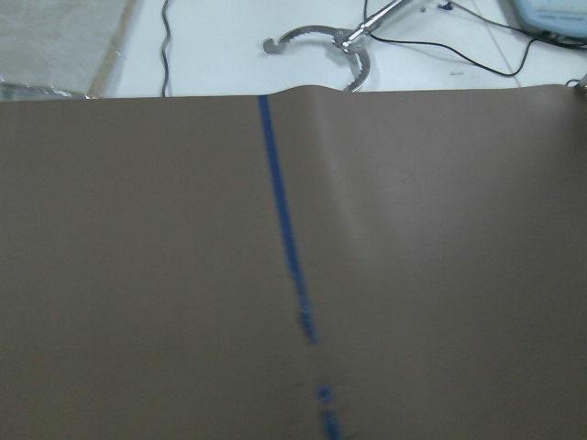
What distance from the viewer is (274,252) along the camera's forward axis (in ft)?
1.258

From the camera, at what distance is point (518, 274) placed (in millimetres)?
364

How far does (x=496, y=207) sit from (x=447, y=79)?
0.800 ft

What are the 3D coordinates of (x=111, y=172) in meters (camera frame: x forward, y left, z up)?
(0.429, 0.184, 0.050)

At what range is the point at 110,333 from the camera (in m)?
0.359

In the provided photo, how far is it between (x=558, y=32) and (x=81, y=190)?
21.79 inches

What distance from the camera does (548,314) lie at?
347mm

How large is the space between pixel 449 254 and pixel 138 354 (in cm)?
27.8

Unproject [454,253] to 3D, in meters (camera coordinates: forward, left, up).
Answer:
(0.375, -0.141, -0.027)

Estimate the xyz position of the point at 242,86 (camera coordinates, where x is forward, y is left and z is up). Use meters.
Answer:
(0.545, 0.066, 0.174)

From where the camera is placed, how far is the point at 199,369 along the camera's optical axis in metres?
0.342

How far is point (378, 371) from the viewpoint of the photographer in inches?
13.15

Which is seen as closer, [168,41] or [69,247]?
[69,247]

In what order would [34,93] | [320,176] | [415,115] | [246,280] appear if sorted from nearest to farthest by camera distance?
1. [246,280]
2. [320,176]
3. [415,115]
4. [34,93]

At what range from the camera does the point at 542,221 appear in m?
0.385

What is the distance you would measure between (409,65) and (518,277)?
1.176ft

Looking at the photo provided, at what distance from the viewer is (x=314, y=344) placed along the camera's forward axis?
0.346 meters

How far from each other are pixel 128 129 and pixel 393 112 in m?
0.281

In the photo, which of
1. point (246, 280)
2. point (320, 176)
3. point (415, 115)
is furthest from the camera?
point (415, 115)

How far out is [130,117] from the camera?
460mm

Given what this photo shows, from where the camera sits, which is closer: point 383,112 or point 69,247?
point 69,247

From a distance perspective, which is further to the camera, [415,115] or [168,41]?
[168,41]

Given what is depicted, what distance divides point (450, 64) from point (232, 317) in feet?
1.488
